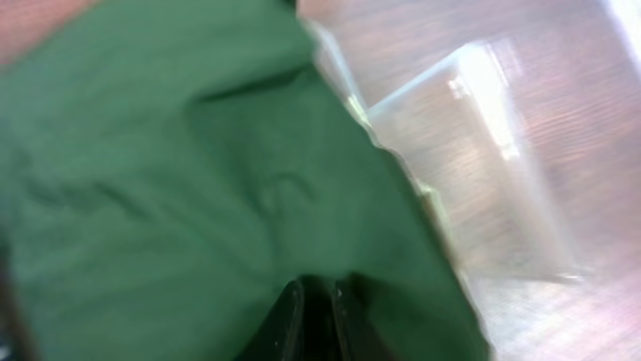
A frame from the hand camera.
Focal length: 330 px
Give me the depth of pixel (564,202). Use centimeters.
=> 23.0 cm.
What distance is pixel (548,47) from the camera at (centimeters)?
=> 24.5 cm.
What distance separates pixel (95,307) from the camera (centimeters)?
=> 16.5 cm.
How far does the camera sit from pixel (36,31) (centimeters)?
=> 17.7 cm.
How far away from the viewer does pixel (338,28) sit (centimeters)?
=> 21.2 cm.
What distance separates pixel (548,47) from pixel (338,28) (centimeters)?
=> 16.6 cm.
